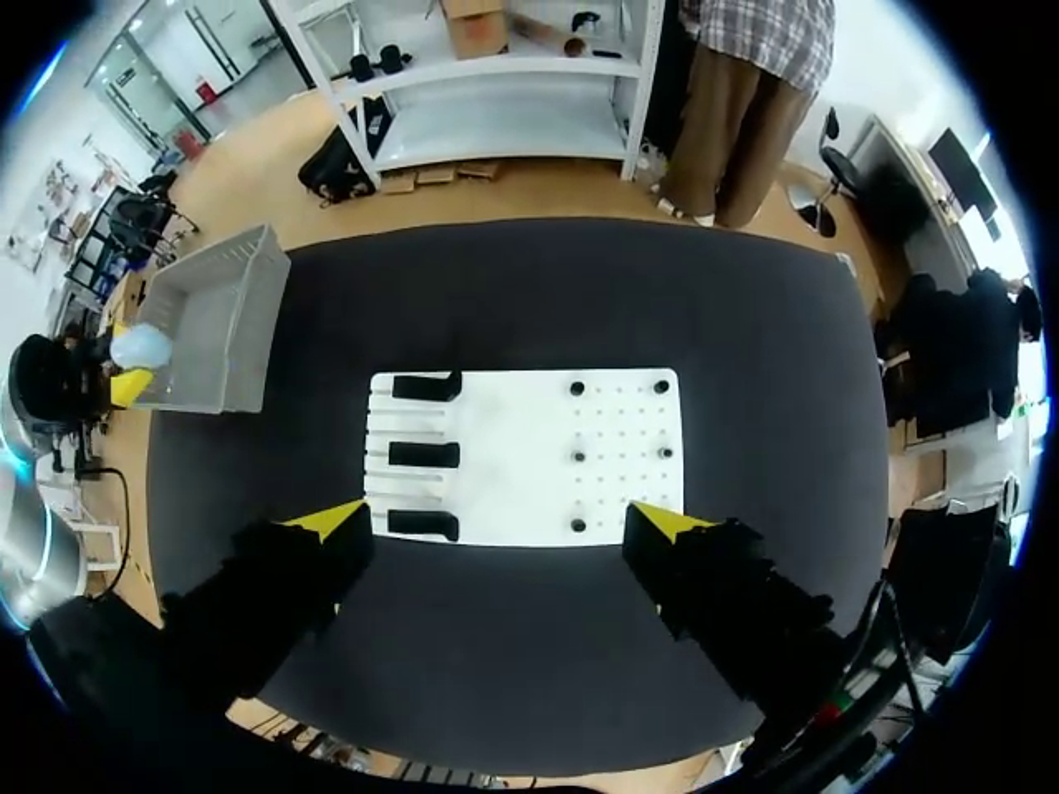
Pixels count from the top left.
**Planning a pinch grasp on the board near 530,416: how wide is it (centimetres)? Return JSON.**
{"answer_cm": 15.7}

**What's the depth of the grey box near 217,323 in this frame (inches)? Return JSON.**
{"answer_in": 15.3}

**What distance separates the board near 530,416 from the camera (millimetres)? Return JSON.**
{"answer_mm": 309}

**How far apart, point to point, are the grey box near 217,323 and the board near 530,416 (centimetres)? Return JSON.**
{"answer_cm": 48.5}

